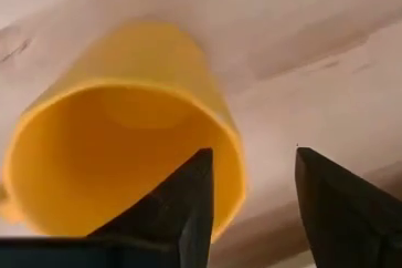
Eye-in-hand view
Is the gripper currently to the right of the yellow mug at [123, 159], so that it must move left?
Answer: yep
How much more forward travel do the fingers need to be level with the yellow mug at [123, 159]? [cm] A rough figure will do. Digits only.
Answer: 7
